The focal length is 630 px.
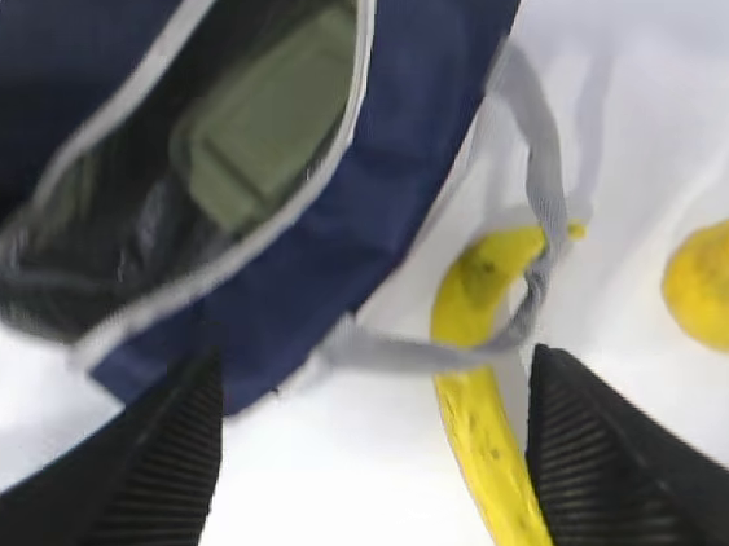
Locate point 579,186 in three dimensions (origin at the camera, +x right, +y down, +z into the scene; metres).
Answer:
(0.115, -0.046, 0.336)

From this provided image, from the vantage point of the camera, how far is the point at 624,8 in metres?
0.34

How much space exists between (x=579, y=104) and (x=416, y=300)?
0.460 ft

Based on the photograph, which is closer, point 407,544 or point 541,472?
point 541,472

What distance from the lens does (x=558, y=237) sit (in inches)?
13.02

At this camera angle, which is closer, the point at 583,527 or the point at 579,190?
the point at 583,527

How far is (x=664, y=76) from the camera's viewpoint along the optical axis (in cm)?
32.7

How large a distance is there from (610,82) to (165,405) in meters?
0.32

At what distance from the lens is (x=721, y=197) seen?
307 mm

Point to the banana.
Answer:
(484, 387)

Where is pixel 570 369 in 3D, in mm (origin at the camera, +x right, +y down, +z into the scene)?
(34, 16, 106)

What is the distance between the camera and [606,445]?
0.09 metres

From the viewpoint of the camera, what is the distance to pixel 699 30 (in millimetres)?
323

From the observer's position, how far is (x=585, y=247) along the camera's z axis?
12.96 inches

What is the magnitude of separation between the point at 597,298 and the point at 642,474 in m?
0.26

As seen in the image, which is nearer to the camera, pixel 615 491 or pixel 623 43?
pixel 615 491

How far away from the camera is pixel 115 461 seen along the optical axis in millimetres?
82
